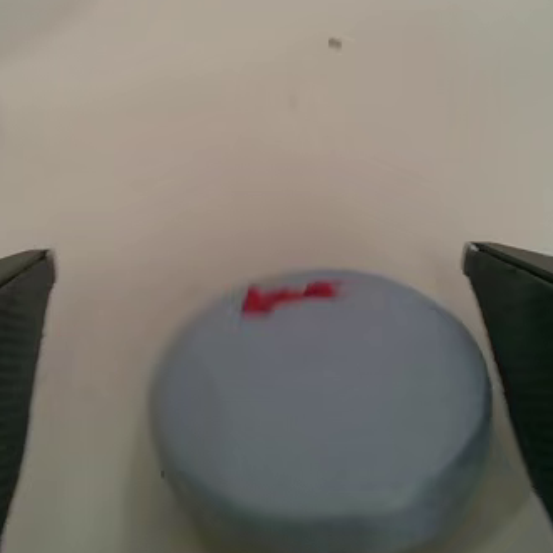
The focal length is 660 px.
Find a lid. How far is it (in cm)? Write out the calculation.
Location: (322, 406)
Endpoints: (153, 420), (490, 420)
Size in pixels = 490 - 153 = 337 px
True size ≈ 4.2 cm
Depth = focal length · true size / size in pixels = 660 · 4.2 / 337 = 8.2 cm
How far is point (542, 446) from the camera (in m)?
0.077
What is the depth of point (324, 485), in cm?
7.6
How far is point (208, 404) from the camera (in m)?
0.086
